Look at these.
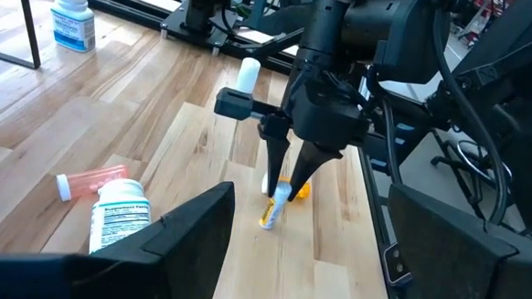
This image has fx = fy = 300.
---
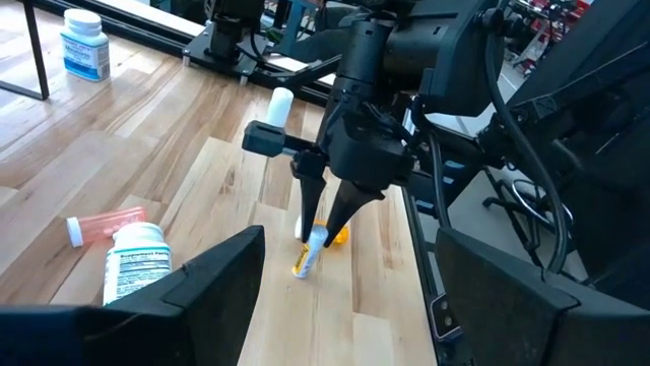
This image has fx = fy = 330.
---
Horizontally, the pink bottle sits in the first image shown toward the left.
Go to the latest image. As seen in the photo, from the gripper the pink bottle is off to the left.
